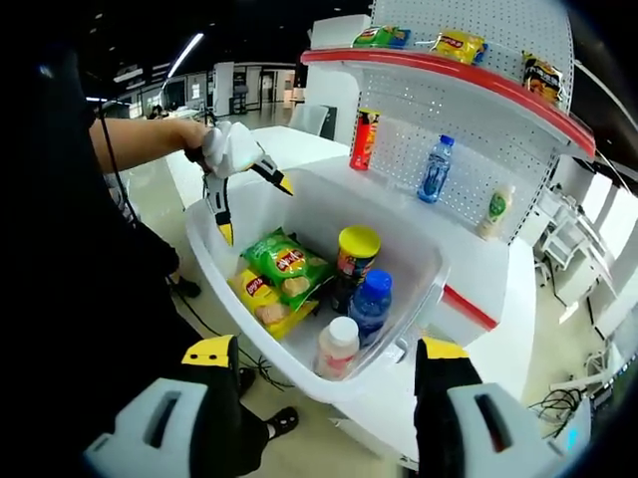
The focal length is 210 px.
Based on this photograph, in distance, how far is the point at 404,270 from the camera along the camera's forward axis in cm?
37.9

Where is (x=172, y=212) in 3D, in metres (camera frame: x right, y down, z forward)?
(-1.737, -0.299, 1.871)

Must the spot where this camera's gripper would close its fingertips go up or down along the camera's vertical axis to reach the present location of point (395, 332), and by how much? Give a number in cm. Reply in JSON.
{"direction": "down", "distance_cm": 5.3}

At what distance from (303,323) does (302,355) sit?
0.075 meters

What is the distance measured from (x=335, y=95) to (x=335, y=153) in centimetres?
210.4

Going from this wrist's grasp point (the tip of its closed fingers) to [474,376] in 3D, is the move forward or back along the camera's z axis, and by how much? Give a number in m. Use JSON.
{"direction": "back", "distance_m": 0.071}

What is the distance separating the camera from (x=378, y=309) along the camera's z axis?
294 mm

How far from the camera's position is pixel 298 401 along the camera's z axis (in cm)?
83.1

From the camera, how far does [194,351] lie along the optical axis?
7.6 cm

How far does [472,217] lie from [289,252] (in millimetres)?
555

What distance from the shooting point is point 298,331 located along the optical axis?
1.372 feet

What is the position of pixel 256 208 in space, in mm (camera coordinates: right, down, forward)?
(-164, -71, 460)

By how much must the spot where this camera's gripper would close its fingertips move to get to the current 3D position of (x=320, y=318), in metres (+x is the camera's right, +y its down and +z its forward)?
(-0.029, 0.121, 0.319)

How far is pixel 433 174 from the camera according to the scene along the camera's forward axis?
20.44 inches

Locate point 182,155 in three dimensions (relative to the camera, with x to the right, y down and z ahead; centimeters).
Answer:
(-106.5, -61.3, 118.1)

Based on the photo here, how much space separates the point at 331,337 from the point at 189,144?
0.350 m

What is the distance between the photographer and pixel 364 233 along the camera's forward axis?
35.8cm

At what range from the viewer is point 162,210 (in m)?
1.880

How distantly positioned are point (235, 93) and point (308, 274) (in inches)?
296.94

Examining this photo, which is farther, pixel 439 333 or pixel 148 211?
pixel 148 211

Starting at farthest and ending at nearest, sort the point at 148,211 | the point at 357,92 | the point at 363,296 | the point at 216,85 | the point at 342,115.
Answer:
the point at 216,85, the point at 342,115, the point at 357,92, the point at 148,211, the point at 363,296

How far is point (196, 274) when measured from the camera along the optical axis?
1.349 m

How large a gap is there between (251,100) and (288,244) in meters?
7.573

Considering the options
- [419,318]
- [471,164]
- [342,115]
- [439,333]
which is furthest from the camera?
[342,115]

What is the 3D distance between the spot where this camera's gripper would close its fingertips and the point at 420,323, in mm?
130

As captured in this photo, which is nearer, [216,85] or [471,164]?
[471,164]

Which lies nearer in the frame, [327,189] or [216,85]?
[327,189]
